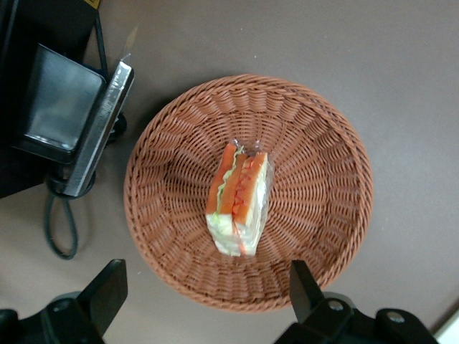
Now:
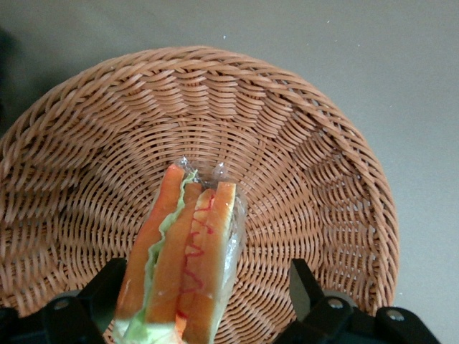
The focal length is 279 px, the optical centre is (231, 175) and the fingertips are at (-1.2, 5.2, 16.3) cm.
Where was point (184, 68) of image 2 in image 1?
[235, 88]
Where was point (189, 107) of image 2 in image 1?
[237, 107]
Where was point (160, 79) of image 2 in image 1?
[221, 95]
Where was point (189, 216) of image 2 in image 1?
[238, 172]
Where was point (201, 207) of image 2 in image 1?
[245, 167]
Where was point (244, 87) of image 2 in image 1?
[270, 94]
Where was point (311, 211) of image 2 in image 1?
[319, 166]
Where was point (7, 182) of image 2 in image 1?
[143, 161]
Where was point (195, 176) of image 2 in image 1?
[242, 149]
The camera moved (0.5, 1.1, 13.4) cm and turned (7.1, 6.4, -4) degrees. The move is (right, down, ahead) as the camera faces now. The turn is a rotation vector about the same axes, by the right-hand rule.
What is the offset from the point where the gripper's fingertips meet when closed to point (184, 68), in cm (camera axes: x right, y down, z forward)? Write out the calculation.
Same point in image 1: (235, 88)
Lens distortion: small
Without the rotation = (235, 88) rotated by (-7.1, -6.4, 4) degrees = (209, 124)
Disparity in y = 124 - 68 = 56 px
Pixels from centre = 124 - 175 = -51 px
Depth = (focal length × move down - pixels from centre × move ahead) / disparity = (279 × 1.1 - (-51) × 13.4) / 56 = (306.9 - (-683.4)) / 56 = 990.3 / 56 = 17.7 cm
Right of the camera = (x - centre x) × depth / focal length = (184 - 231) × 17.7 / 279 = -3.0 cm
Down from the camera = (y - centre y) × depth / focal length = (68 - 175) × 17.7 / 279 = -6.8 cm
Offset = (right, down, depth) - fingertips = (-3.0, -6.8, 17.7) - (-1.2, 5.2, 16.3) = (-1.8, -12.0, 1.4) cm
Between the fingers? no
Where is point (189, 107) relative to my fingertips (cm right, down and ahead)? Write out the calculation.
Same point in image 1: (237, 107)
Lens distortion: small
Without the rotation = (237, 107) rotated by (-7.1, -6.4, 4) degrees = (209, 142)
Disparity in y = 142 - 107 = 35 px
Pixels from centre = 142 - 175 = -33 px
Depth = (focal length × move down - pixels from centre × move ahead) / disparity = (279 × 1.1 - (-33) × 13.4) / 35 = (306.9 - (-442.2)) / 35 = 749.1 / 35 = 21.4 cm
Right of the camera = (x - centre x) × depth / focal length = (189 - 231) × 21.4 / 279 = -3.2 cm
Down from the camera = (y - centre y) × depth / focal length = (107 - 175) × 21.4 / 279 = -5.2 cm
Offset = (right, down, depth) - fingertips = (-3.2, -5.2, 21.4) - (-1.2, 5.2, 16.3) = (-2.0, -10.4, 5.1) cm
Between the fingers? no
